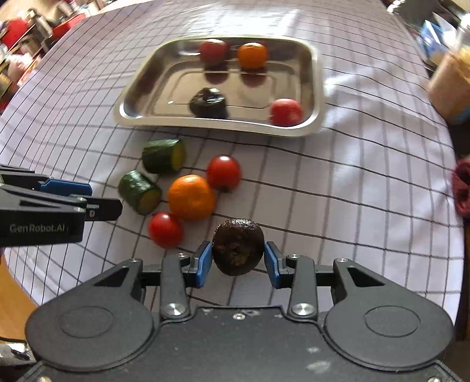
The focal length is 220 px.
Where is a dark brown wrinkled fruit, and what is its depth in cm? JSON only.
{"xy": [238, 250], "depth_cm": 13.9}
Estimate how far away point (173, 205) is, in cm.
18.8
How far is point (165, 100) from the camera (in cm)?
27.0
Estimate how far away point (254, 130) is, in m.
0.201
